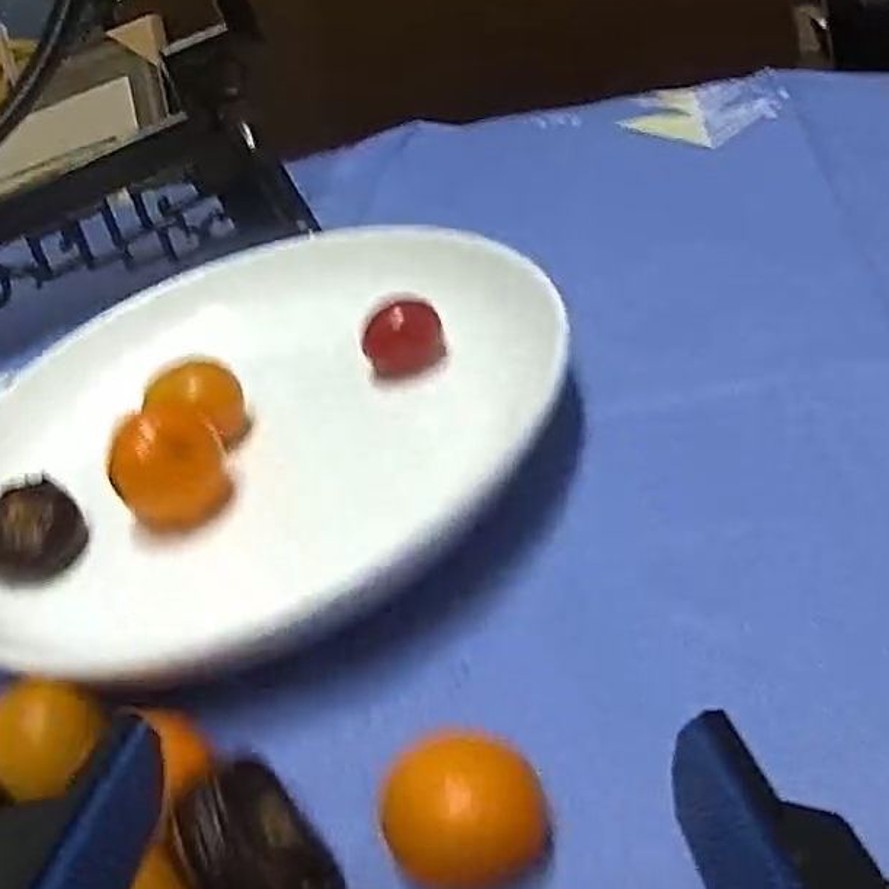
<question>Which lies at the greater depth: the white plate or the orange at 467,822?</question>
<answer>white plate</answer>
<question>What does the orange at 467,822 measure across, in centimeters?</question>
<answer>3.4</answer>
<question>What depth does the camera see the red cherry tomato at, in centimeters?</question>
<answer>33.0</answer>
